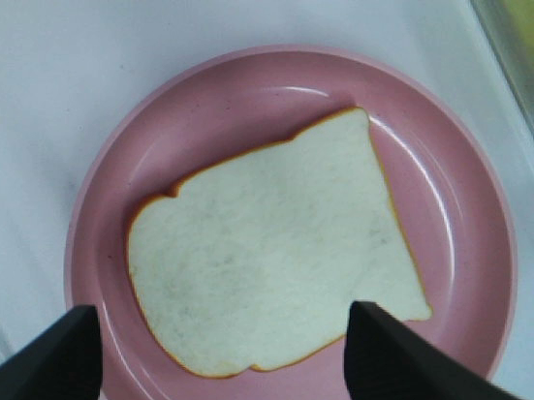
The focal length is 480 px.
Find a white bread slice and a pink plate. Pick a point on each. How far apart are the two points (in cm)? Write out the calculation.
White bread slice: at (250, 265), depth ≈ 22.1 cm
Pink plate: at (241, 101), depth ≈ 23.7 cm
Difference across the image ≈ 8.0 cm
Depth difference = 23.7 − 22.1 = 1.6 cm
Straight-line distance = √(difference across the image² + depth difference²) = √(8.0² + 1.6²) = 8.2 cm
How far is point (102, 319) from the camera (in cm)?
22.4
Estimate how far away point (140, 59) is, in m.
0.242
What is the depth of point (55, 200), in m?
0.238
